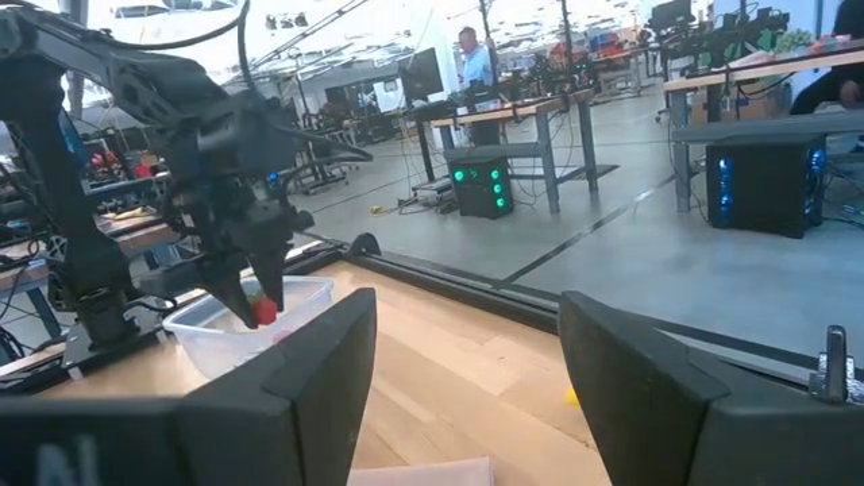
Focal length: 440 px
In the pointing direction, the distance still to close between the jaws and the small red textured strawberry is 32.6 cm.
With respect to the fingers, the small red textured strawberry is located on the left.
